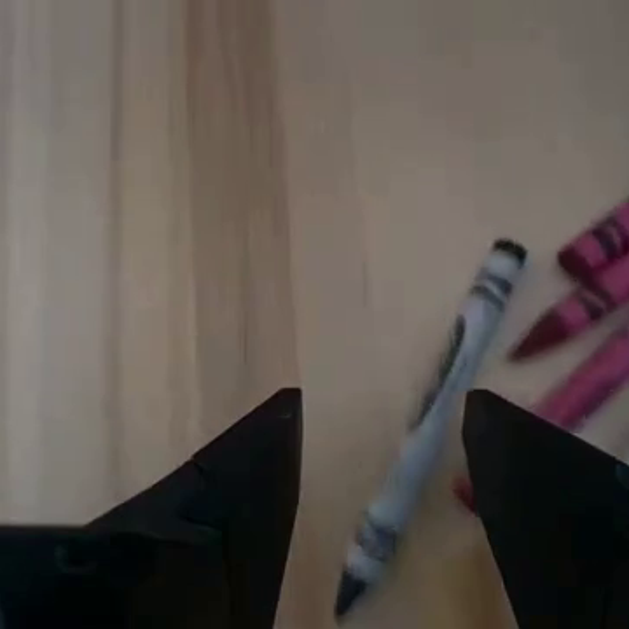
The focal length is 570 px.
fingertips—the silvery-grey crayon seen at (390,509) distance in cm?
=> 2.7 cm
